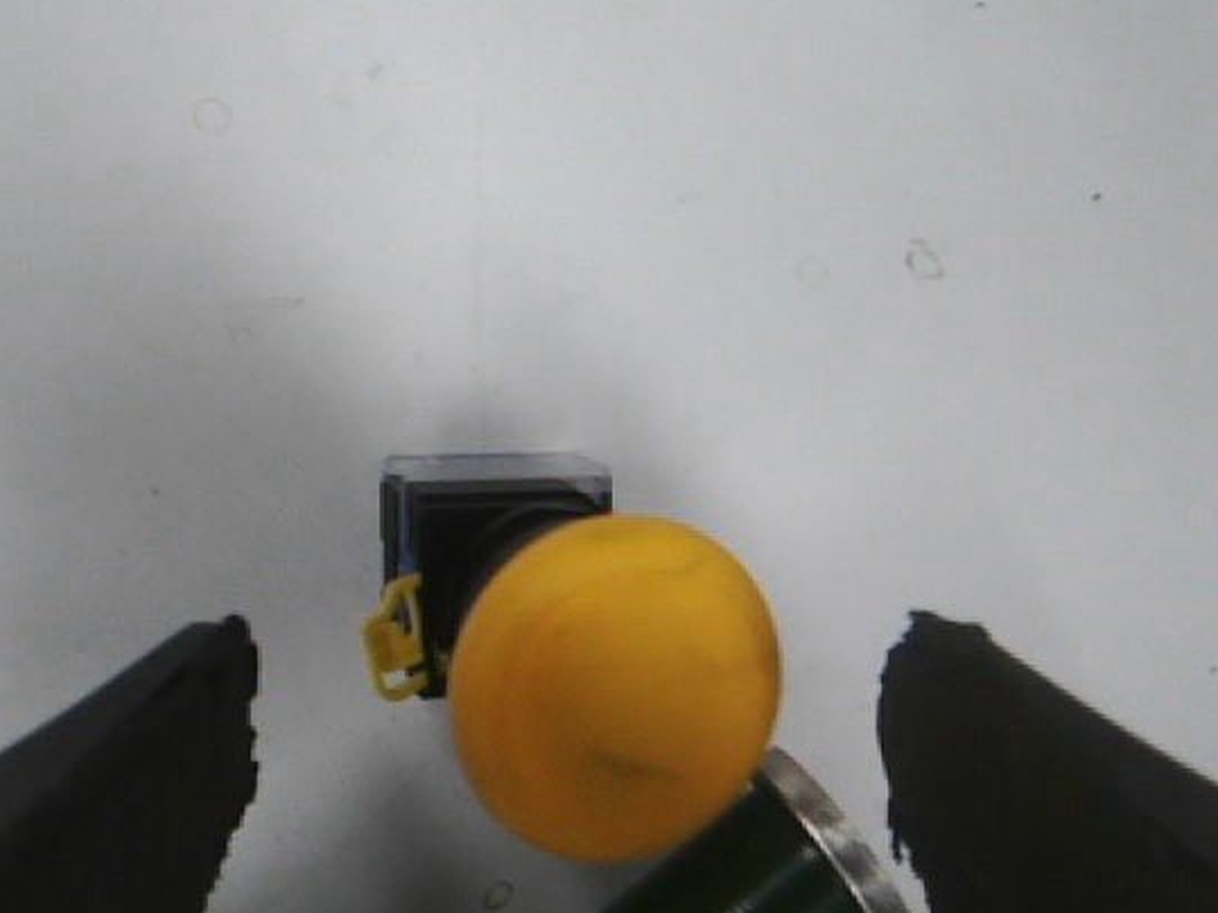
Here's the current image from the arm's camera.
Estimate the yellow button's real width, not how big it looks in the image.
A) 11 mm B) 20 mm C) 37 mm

C)

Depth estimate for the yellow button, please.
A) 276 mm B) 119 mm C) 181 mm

B)

